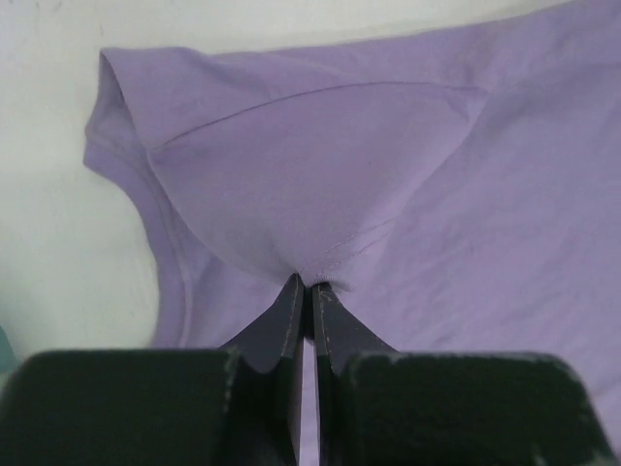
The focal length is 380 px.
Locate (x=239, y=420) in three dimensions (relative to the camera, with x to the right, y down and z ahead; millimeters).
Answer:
(-7, 19, 41)

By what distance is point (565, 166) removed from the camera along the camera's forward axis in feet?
0.964

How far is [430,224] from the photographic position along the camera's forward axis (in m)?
0.289

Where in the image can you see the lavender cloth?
[310, 175]

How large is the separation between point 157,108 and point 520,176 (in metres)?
0.270

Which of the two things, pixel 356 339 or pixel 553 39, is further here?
pixel 553 39

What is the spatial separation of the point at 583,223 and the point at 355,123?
202 millimetres

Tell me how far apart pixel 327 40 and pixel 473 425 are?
0.944ft

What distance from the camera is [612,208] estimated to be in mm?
296

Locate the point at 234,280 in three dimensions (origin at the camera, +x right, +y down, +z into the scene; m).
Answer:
(-0.052, 0.027, 0.273)

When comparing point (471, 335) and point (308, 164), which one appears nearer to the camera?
point (308, 164)

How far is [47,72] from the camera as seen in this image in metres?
0.254

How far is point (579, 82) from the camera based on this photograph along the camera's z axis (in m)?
0.290

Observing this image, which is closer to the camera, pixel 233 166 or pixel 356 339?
pixel 356 339

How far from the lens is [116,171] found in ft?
0.855

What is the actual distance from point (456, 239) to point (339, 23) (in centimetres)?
18.1

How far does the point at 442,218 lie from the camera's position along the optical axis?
0.290 metres

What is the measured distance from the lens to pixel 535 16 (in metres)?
0.277
